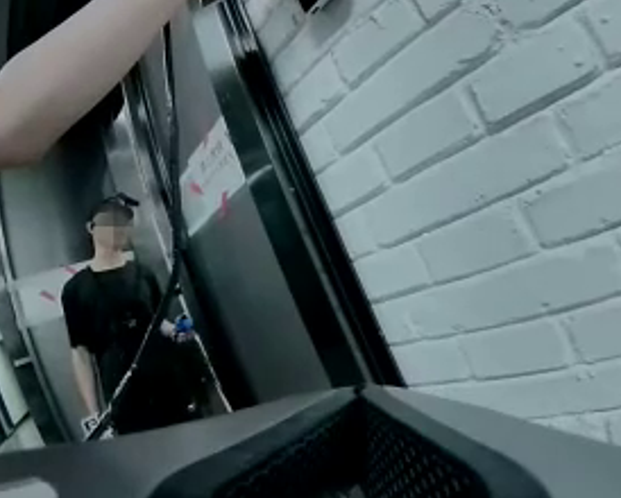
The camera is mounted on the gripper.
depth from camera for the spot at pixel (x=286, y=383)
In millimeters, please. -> 1030 mm.
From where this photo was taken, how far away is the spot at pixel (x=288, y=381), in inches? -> 39.9 in.
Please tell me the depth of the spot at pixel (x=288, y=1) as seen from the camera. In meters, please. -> 0.419 m.
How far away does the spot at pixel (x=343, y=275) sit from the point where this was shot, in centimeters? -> 44.6 cm.
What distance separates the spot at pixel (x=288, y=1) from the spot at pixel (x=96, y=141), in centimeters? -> 215.0 cm.
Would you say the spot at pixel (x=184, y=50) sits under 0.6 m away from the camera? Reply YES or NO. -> NO.
